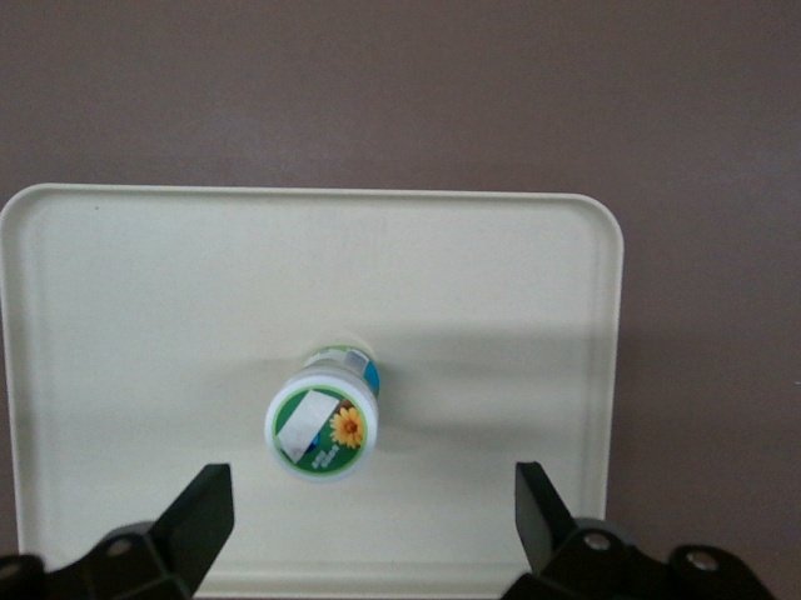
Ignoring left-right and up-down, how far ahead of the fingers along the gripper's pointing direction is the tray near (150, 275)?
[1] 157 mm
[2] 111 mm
[1] 157 mm
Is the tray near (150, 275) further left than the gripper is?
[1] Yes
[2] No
[1] Yes
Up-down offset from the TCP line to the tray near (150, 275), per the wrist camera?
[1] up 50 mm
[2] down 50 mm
[1] up 50 mm
